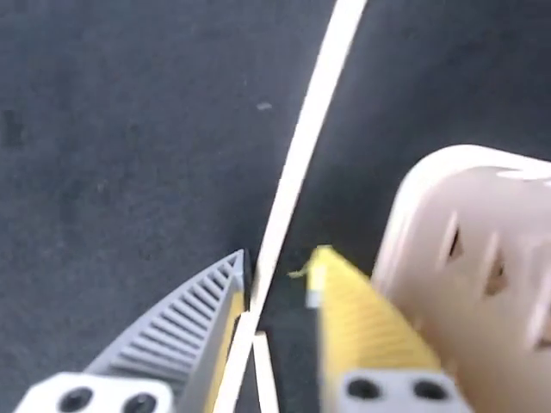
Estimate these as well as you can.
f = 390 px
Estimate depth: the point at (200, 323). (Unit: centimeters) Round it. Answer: around 10cm
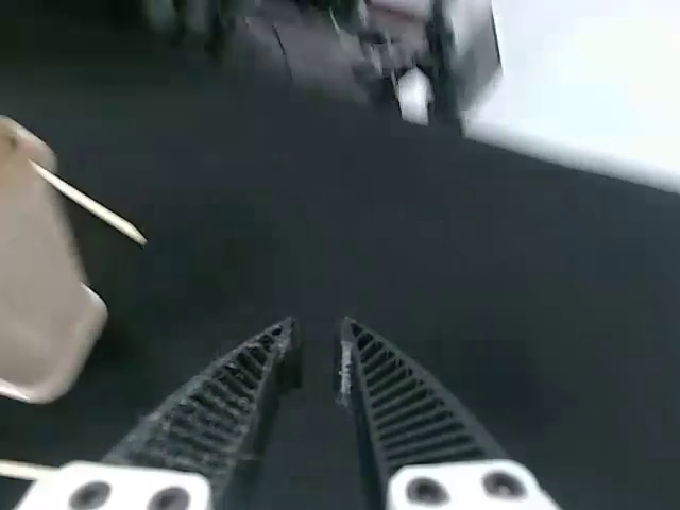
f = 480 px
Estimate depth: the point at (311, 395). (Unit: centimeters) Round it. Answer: around 30cm
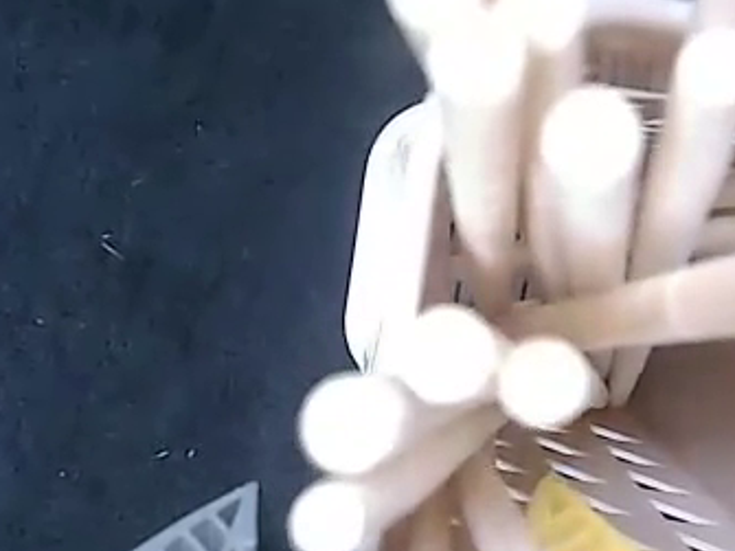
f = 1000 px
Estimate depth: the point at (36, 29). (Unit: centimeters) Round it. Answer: around 24cm
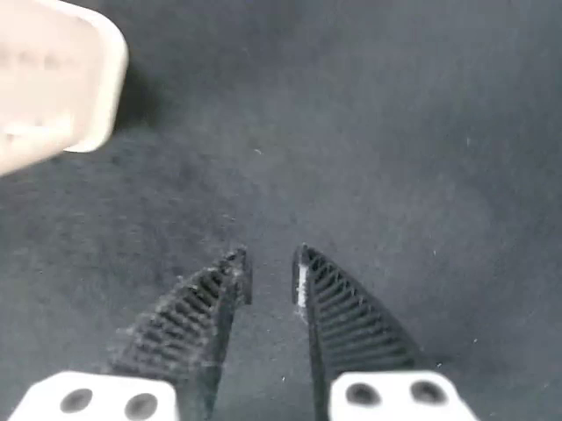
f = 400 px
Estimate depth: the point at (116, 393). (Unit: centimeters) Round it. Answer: around 7cm
